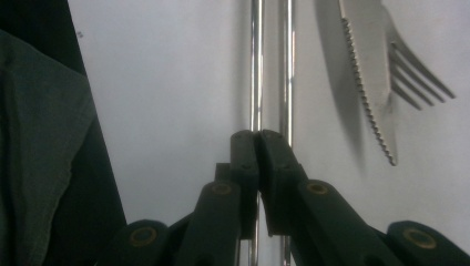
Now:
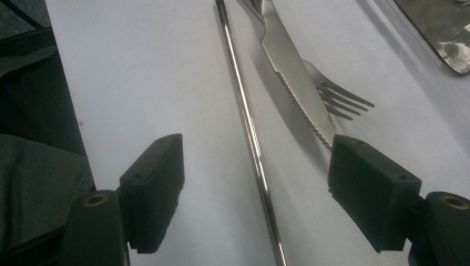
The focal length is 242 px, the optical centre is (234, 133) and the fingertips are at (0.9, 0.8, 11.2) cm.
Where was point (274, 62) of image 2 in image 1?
[344, 4]
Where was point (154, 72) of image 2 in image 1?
out of view
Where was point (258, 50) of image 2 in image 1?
out of view
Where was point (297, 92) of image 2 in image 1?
[361, 54]
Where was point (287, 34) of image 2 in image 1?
out of view
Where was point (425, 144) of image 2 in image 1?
out of view
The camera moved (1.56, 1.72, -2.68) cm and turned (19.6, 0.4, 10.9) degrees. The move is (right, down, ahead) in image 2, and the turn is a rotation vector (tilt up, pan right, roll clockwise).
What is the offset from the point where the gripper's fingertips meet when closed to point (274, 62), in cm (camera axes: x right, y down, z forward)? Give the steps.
Same point in image 1: (344, 4)
Lens distortion: small
Without the rotation = (344, 4) rotated by (-19.6, -0.4, -10.9) degrees = (313, 81)
Disparity in x = 313 - 274 = 39 px
Pixels from centre = 313 - 234 = 79 px
Depth = (focal length · move right - pixels from centre · move ahead) / disparity = (242 · 1.56 - 79 · (-2.68)) / 39 = (377.52 - (-211.72)) / 39 = 589.24 / 39 = 15.1 cm
Right of the camera = (x - centre x) · depth / focal length = (274 - 234) · 15.1 / 242 = 2.5 cm
Down from the camera = (y - centre y) · depth / focal length = (62 - 133) · 15.1 / 242 = -4.4 cm
From the fingertips = (right, down, depth) - fingertips = (2.5, -4.4, 15.1) - (0.9, 0.8, 11.2) = (1.6, -5.2, 3.9) cm
Between the fingers? no
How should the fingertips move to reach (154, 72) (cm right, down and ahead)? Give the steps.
Same point in image 1: out of view, so can't triangulate
Depth ≈ 16.5 cm
Right of the camera = (x - centre x) · depth / focal length = (154 - 234) · 16.5 / 242 = -5.5 cm
Down from the camera = (y - centre y) · depth / focal length = (72 - 133) · 16.5 / 242 = -4.2 cm
From the fingertips = (right, down, depth) - fingertips = (-5.5, -4.2, 16.5) - (0.9, 0.8, 11.2) = (-6.4, -5.0, 5.3) cm
Between the fingers? no
